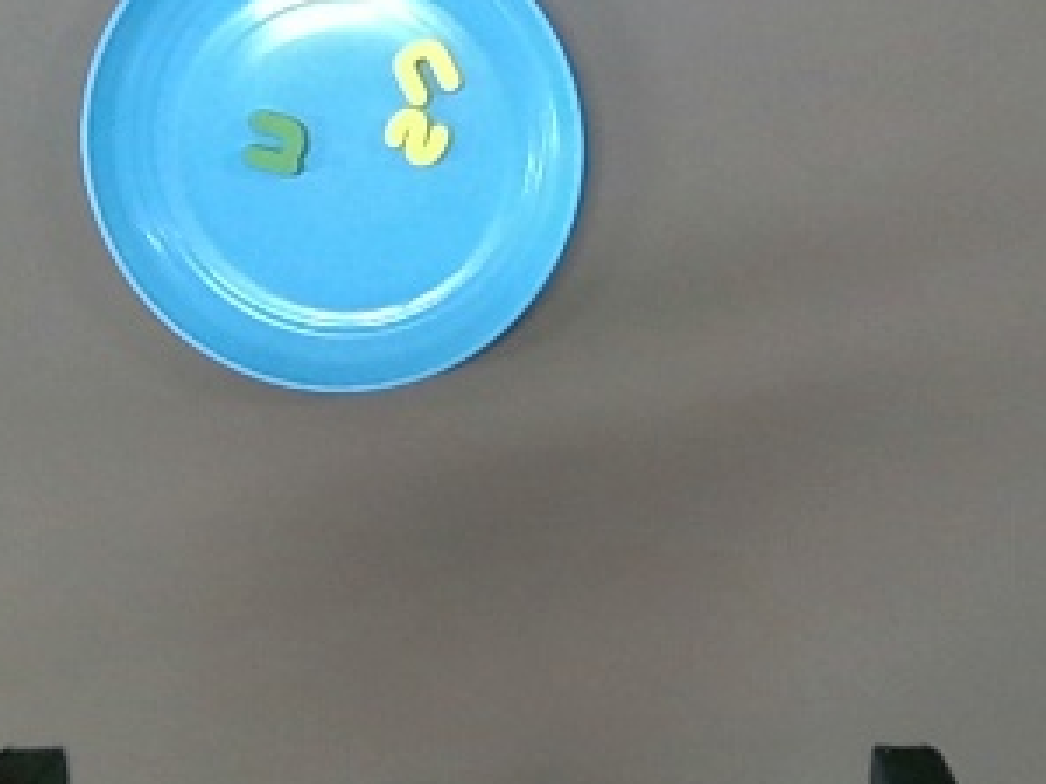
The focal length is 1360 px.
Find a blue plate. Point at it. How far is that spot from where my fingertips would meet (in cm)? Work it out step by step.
Where the fingertips would meet: at (475, 776), depth ≈ 16.4 cm
Blue plate: at (327, 99), depth ≈ 54.6 cm
Forward = object depth - fingertip depth = 54.6 - 16.4 = 38.2 cm
Right of the fingertips ≈ -8.3 cm
Down from the fingertips ≈ -12.8 cm
Straight-line distance = sqrt(forward^2 + right^2 + down^2) = sqrt(38.2^2 + (-8.3)^2 + (-12.8)^2) = 41.1 cm
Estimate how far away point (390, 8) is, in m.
0.54
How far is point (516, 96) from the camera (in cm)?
54.4
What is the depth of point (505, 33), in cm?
53.6
